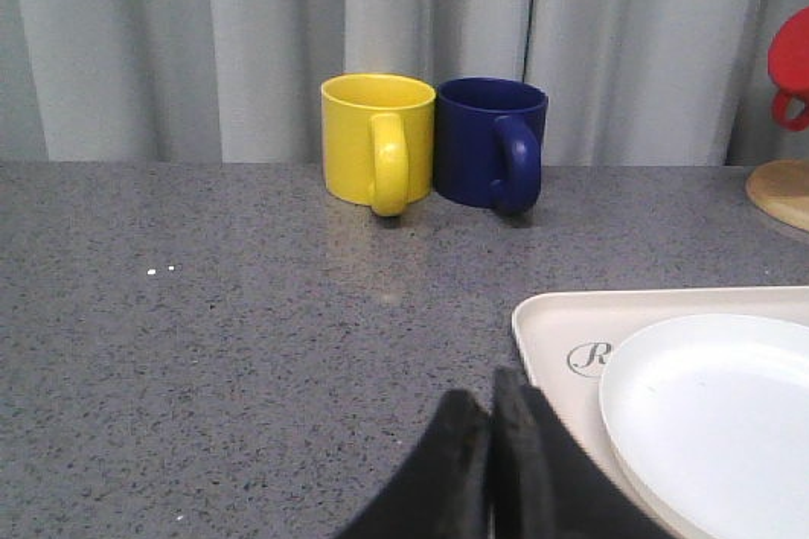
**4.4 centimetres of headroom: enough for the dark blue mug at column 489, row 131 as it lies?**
nope

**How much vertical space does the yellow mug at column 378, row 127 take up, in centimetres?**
It stands 8.0 centimetres high.

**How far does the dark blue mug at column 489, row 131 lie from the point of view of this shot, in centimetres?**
Roughly 56.0 centimetres.

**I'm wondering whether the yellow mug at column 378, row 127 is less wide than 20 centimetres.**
yep

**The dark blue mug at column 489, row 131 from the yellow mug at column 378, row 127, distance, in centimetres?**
Roughly 8.3 centimetres.

